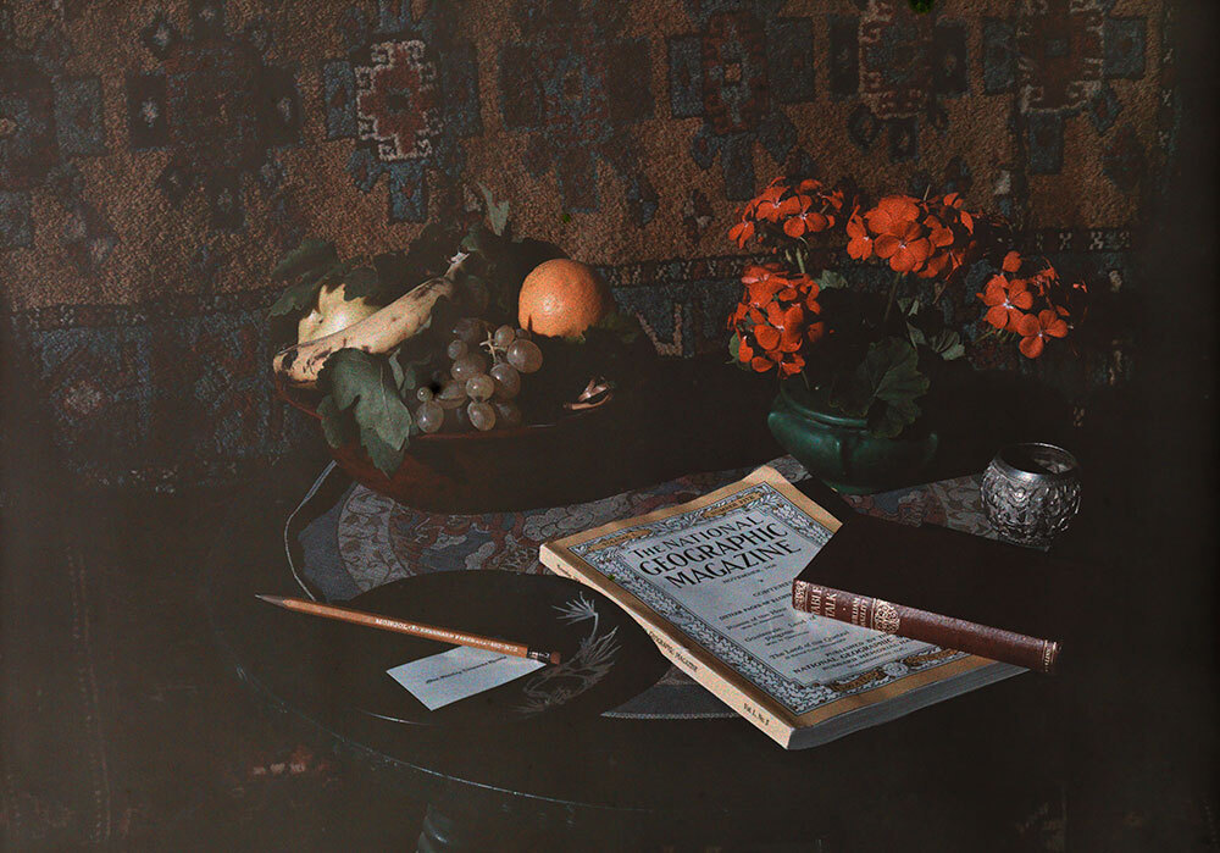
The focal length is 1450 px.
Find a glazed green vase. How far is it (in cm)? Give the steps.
Location: (847, 444)
Edge pixels: (770, 413), (924, 477)
Apparent span = sqrt((924 - 770)^2 + (477 - 413)^2) = 167 px
Physical span: about 11.8 cm
Depth = focal length * physical span / apparent span = 1450 * 11.8 / 167 = 102.5 cm
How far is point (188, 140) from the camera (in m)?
1.376
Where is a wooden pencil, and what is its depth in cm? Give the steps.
Location: (411, 627)
Edge pixels: (258, 596), (558, 659)
Apparent span = sqrt((558 - 258)^2 + (659 - 596)^2) = 307 px
Physical span: about 18.8 cm
Depth = focal length * physical span / apparent span = 1450 * 18.8 / 307 = 88.8 cm
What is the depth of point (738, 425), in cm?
115.1
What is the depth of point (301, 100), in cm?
137.8
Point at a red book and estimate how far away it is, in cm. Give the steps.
Location: (938, 588)
Edge pixels: (809, 564), (1055, 618)
Apparent span = sqrt((1055 - 809)^2 + (618 - 564)^2) = 252 px
Physical span: about 15.3 cm
Depth = focal length * physical span / apparent span = 1450 * 15.3 / 252 = 88.0 cm
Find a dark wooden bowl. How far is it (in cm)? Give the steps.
Location: (498, 463)
Edge pixels: (344, 470), (620, 465)
Apparent span = sqrt((620 - 344)^2 + (470 - 465)^2) = 276 px
Physical span: about 18.9 cm
Depth = focal length * physical span / apparent span = 1450 * 18.9 / 276 = 99.3 cm
